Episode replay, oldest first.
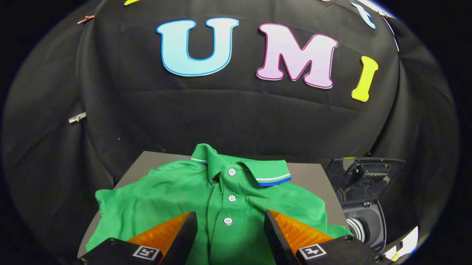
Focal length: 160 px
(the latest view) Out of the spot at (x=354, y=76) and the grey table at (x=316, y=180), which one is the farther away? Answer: The spot at (x=354, y=76).
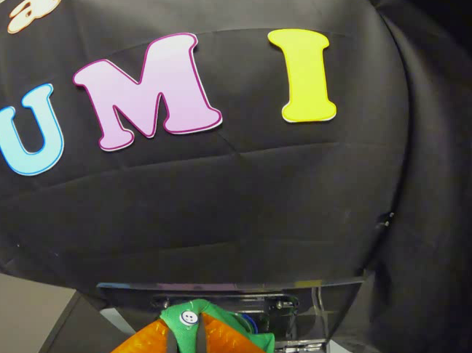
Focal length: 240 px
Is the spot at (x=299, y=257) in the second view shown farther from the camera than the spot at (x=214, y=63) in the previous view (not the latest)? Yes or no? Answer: Yes.
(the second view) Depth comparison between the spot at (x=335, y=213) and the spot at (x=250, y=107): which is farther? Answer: The spot at (x=335, y=213).
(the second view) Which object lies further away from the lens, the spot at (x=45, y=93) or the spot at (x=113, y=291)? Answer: The spot at (x=45, y=93).
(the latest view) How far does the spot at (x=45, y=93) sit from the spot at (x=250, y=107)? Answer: 60.1 centimeters.
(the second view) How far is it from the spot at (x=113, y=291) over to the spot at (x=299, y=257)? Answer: 73.6 centimeters.
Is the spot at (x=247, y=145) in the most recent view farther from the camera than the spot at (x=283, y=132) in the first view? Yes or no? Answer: No.
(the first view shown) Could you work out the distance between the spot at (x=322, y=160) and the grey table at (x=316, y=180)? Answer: 73.5 centimeters.
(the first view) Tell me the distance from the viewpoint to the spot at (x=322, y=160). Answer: 87.4 centimeters.
